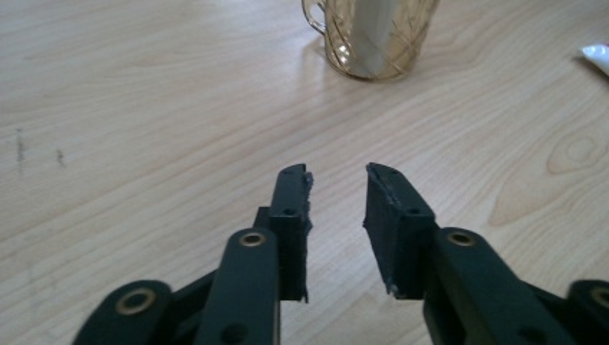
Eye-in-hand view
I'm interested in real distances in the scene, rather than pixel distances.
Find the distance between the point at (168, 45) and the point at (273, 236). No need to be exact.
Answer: 24 cm.
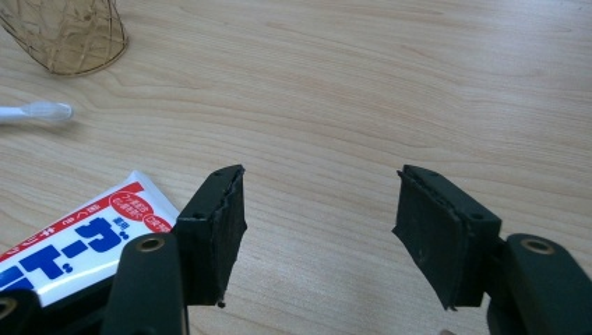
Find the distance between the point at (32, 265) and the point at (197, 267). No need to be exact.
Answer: 10 cm.
